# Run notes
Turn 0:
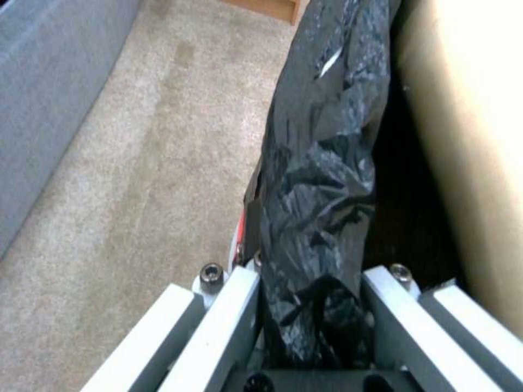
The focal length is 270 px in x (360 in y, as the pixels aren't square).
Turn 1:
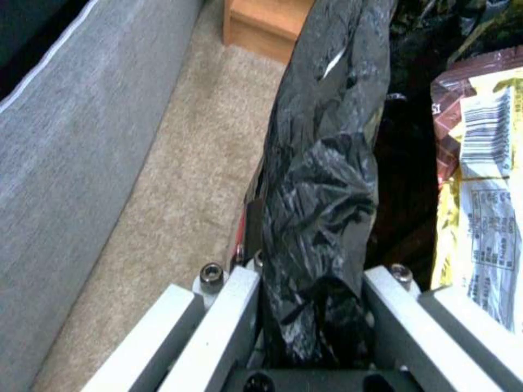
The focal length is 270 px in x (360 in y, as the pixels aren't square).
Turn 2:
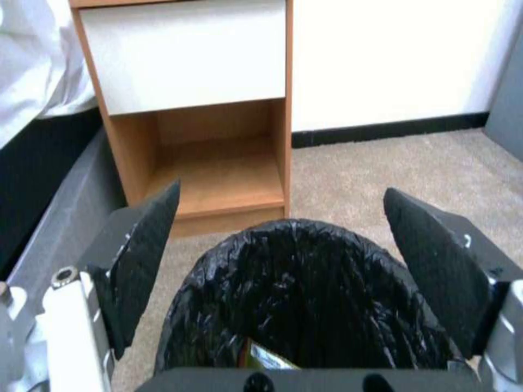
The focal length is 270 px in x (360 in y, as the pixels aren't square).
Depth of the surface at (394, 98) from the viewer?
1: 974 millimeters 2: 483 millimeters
1
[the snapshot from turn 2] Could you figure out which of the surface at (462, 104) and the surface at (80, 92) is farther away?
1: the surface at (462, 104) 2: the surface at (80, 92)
1
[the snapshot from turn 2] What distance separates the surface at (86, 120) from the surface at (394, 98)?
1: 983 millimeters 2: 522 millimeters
1
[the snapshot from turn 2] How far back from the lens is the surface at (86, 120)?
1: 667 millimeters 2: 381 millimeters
1
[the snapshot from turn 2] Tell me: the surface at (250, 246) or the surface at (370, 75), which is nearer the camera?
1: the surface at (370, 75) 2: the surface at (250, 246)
2
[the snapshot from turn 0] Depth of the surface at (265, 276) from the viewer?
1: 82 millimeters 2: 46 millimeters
1
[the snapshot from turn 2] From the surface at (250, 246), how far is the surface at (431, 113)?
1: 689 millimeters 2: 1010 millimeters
2
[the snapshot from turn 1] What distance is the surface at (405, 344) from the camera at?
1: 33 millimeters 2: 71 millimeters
2
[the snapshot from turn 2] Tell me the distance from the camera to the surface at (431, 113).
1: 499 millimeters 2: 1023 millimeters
2
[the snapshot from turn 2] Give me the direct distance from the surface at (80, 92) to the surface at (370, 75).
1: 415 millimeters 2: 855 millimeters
2
